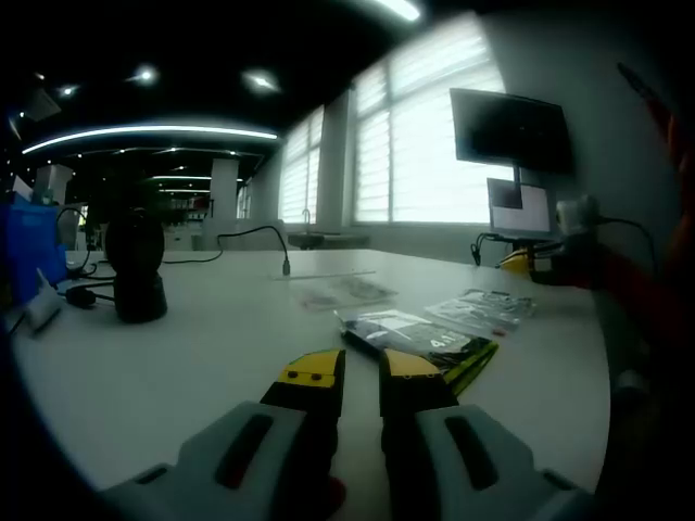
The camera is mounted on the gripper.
Input: What's the z-distance of the flat black-and-yellow printed sheet package at (418, 338) from the camera?
Output: Around 220 mm.
Input: Camera distance of the surface at (263, 386)?
Output: Around 148 mm.
Input: Q: distance between the flat black-and-yellow printed sheet package at (418, 338) and the white table at (196, 347)?
Output: Around 237 mm.
Input: What is the Euclidean distance between the surface at (263, 386) and the surface at (339, 287)?
Output: Around 341 mm.
Input: Estimate, in the real 3D scene, the distance from the surface at (299, 152) to the surface at (266, 402).
Output: Around 3981 mm.
Input: Straight-line distance, the surface at (359, 328) to the surface at (407, 126)?
Output: Around 1948 mm.
Input: Checking: how far is the surface at (299, 152) from my camera right now?
Output: Around 3530 mm.
